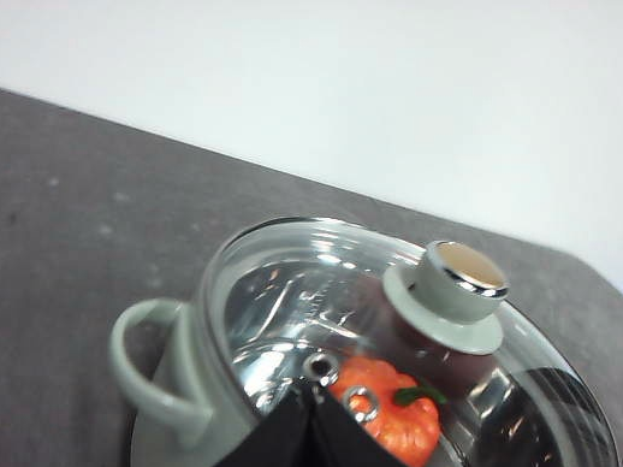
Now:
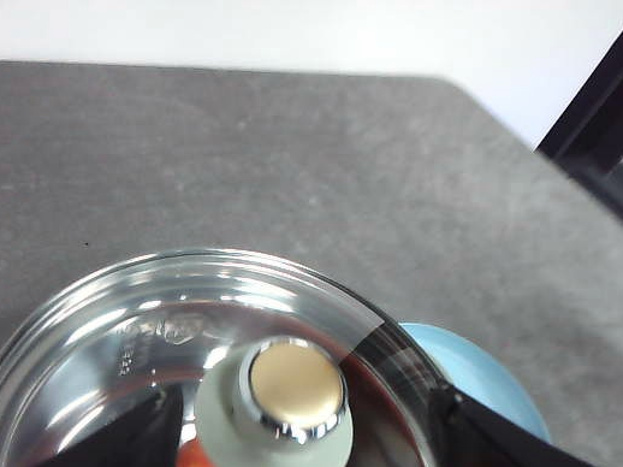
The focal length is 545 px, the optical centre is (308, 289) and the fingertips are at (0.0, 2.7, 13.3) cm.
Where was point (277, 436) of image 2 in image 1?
[455, 282]
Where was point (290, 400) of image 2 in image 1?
[464, 270]
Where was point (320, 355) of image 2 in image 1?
[486, 261]
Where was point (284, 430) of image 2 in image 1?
[460, 281]
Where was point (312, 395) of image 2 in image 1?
[479, 273]
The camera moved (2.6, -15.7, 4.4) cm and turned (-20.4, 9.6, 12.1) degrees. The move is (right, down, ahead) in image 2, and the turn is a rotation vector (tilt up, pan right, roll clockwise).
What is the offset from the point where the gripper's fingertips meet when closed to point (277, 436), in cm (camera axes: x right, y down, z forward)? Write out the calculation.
Same point in image 1: (455, 282)
Lens distortion: small
Without the rotation = (455, 282) rotated by (20.4, -9.6, -12.1) degrees = (342, 59)
Disparity in y = 59 - 436 = -377 px
Pixels from centre = 59 - 289 = -230 px
Depth = (focal length · move down - pixels from centre · move ahead) / disparity = (545 · (-15.7) - (-230) · 4.4) / (-377) = (-8556.5 - (-1012)) / (-377) = -7544.5 / (-377) = 20.0 cm
Right of the camera = (x - centre x) · depth / focal length = (277 - 308) · 20.0 / 545 = -1.1 cm
Down from the camera = (y - centre y) · depth / focal length = (436 - 289) · 20.0 / 545 = 5.4 cm
Offset = (right, down, depth) - fingertips = (-1.1, 5.4, 20.0) - (0.0, 2.7, 13.3) = (-1.1, 2.7, 6.7) cm
If I closed now, would that point be between the fingertips? no
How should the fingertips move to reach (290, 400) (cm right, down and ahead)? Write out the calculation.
Same point in image 1: (464, 270)
Lens distortion: small
Without the rotation = (464, 270) rotated by (20.4, -9.6, -12.1) degrees = (349, 44)
Disparity in y = 44 - 400 = -356 px
Pixels from centre = 44 - 289 = -245 px
Depth = (focal length · move down - pixels from centre · move ahead) / disparity = (545 · (-15.7) - (-245) · 4.4) / (-356) = (-8556.5 - (-1078)) / (-356) = -7478.5 / (-356) = 21.0 cm
Right of the camera = (x - centre x) · depth / focal length = (290 - 308) · 21.0 / 545 = -0.7 cm
Down from the camera = (y - centre y) · depth / focal length = (400 - 289) · 21.0 / 545 = 4.3 cm
Offset = (right, down, depth) - fingertips = (-0.7, 4.3, 21.0) - (0.0, 2.7, 13.3) = (-0.7, 1.6, 7.7) cm
If I closed now, would that point be between the fingertips? no
